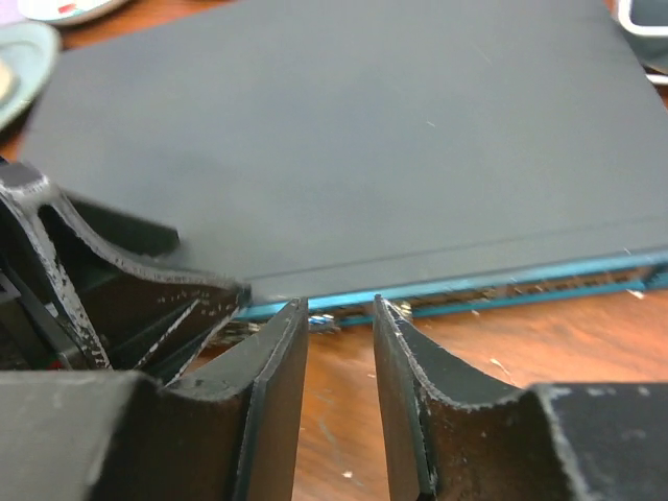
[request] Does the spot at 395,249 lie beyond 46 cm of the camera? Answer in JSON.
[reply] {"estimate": false}
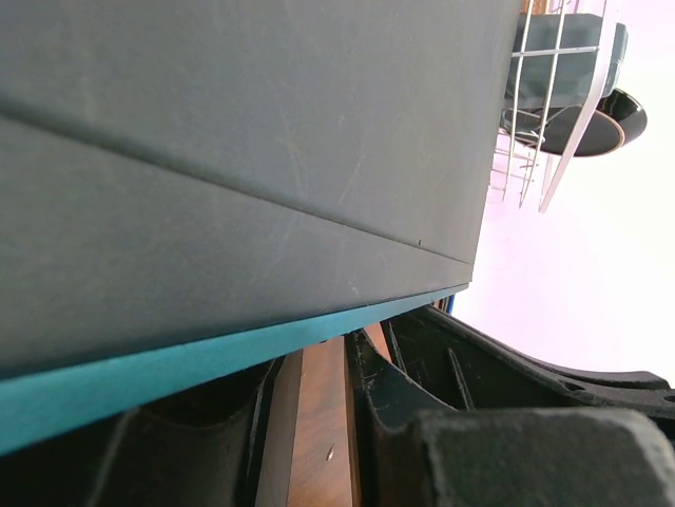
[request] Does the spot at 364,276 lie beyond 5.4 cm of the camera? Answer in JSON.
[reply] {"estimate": true}
